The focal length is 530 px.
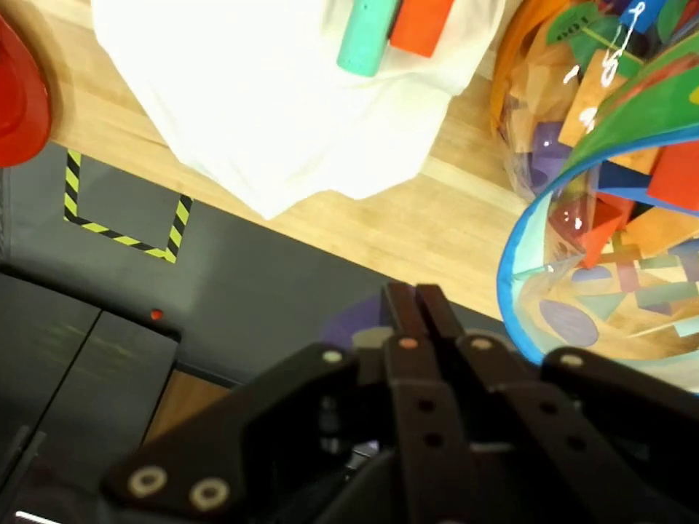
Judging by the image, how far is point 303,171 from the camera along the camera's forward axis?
591 millimetres

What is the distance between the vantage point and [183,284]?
7.721 ft

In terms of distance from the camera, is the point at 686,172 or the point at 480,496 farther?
the point at 686,172

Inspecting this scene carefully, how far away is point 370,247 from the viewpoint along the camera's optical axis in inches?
28.82

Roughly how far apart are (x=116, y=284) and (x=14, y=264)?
0.47 m

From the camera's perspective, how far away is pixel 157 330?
8.540 feet

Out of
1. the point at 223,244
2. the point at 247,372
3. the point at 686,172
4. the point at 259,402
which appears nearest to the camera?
the point at 259,402

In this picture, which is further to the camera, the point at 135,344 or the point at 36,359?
the point at 135,344

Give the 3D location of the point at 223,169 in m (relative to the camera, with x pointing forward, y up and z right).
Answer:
(0.582, 0.102, -0.139)

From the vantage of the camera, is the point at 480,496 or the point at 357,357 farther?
the point at 357,357

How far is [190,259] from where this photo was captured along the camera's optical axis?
2.24 meters

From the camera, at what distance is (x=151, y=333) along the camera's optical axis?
8.133 feet

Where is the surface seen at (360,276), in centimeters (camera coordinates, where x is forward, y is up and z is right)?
(222.7, -5.9, 4.1)

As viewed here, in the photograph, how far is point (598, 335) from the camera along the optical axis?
481 millimetres

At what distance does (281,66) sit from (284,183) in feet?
0.41

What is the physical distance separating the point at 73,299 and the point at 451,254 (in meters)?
2.19

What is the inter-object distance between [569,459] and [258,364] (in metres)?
2.73

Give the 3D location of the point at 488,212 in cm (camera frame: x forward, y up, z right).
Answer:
(67.3, 6.1, 17.2)

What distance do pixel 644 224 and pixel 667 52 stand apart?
23.2 centimetres

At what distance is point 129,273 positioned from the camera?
2.33 m

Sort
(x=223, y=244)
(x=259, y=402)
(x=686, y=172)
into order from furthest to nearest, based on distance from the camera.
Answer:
(x=223, y=244), (x=686, y=172), (x=259, y=402)

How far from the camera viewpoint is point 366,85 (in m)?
0.54

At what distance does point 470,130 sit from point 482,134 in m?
0.01
